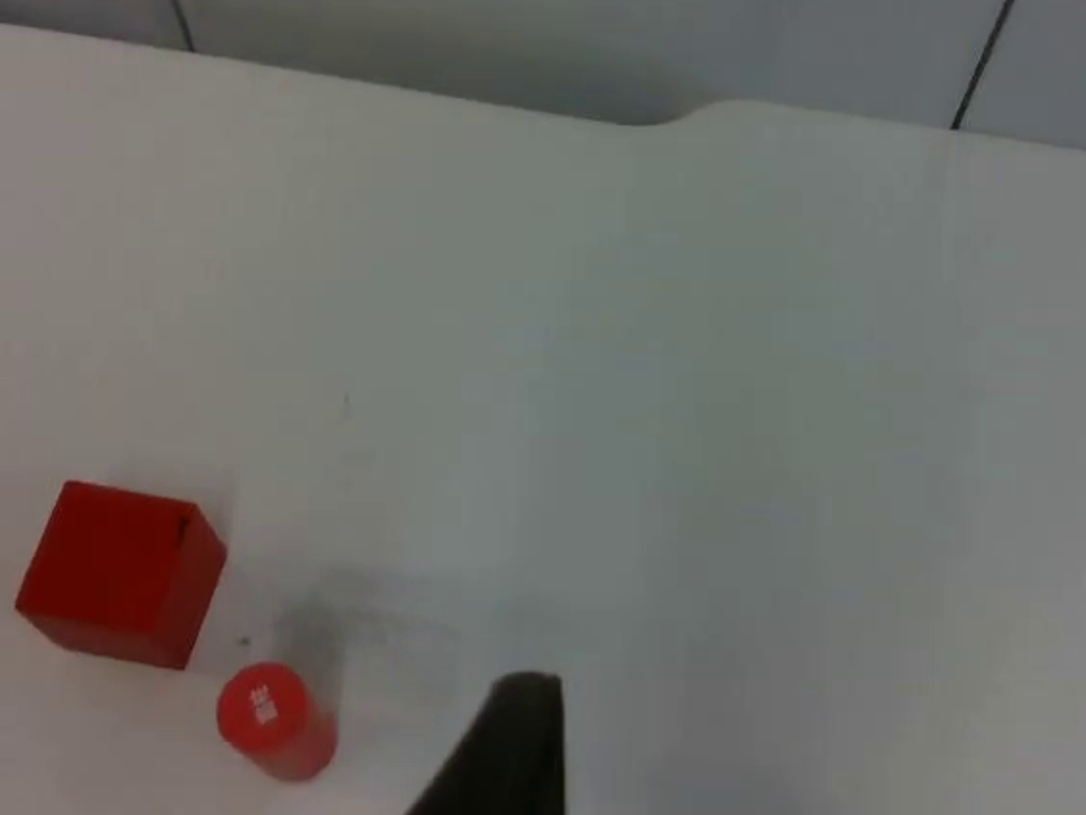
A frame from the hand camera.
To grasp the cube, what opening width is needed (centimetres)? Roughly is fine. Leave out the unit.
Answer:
6
